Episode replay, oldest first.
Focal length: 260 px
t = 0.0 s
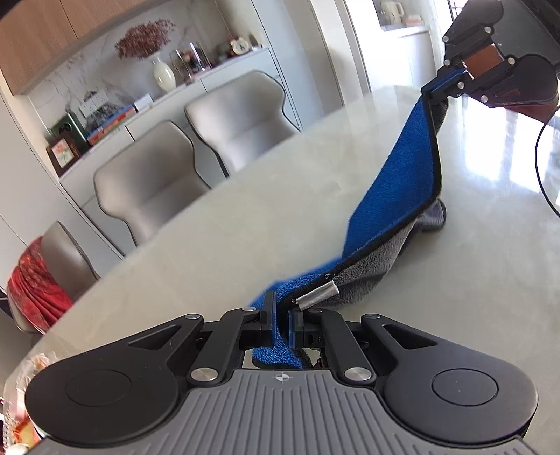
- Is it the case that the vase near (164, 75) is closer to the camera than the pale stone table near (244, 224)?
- No
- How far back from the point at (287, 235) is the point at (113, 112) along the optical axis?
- 706 mm
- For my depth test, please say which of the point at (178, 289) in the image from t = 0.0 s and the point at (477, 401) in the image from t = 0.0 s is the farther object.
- The point at (178, 289) in the image from t = 0.0 s
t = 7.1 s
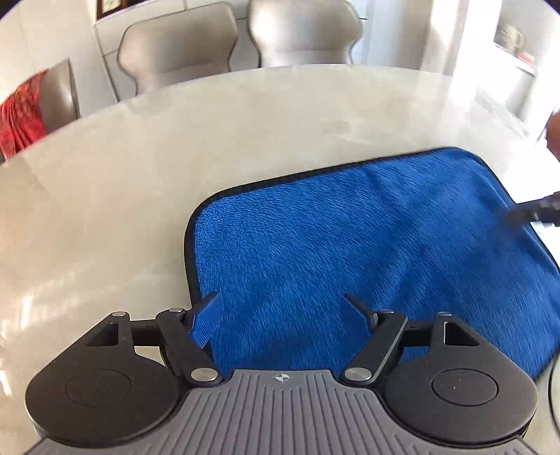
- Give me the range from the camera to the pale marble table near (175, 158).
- 282 mm
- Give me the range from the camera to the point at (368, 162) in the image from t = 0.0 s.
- 465 mm
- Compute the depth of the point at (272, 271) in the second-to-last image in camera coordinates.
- 370 mm
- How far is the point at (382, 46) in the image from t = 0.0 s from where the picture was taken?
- 1151 mm
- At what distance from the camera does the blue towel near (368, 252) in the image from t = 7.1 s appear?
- 195 mm
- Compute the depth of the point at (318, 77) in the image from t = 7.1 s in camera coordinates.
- 401 mm
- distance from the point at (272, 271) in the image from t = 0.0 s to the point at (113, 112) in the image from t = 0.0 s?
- 1404 mm
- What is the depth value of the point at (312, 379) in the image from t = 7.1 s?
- 59 mm
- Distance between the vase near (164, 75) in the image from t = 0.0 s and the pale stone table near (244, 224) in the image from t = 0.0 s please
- 1118 mm
